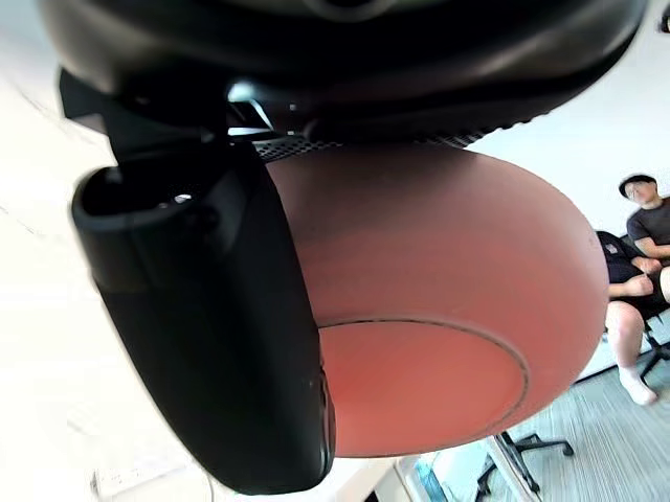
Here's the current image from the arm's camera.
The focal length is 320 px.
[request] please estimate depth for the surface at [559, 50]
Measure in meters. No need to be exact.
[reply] 0.04 meters
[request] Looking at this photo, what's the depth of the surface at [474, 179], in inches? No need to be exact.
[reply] 3 inches
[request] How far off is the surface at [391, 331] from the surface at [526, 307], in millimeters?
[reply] 48 millimeters
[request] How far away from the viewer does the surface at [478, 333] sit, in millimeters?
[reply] 92 millimeters
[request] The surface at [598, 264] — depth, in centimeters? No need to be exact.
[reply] 11 centimeters
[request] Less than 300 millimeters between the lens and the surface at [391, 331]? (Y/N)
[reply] Y
